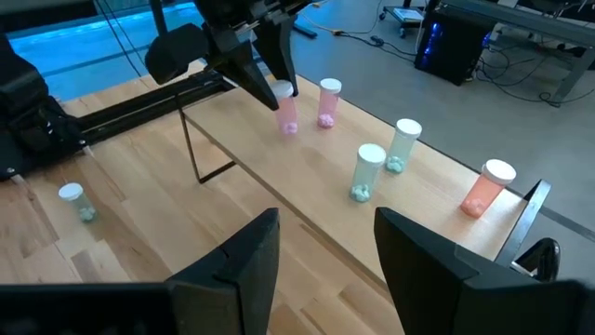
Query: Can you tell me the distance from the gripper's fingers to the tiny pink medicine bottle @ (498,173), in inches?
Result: 9.4 inches
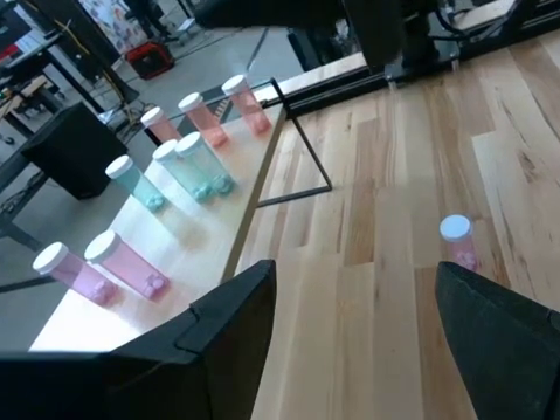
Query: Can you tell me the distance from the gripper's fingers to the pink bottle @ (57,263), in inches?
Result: 11.5 inches
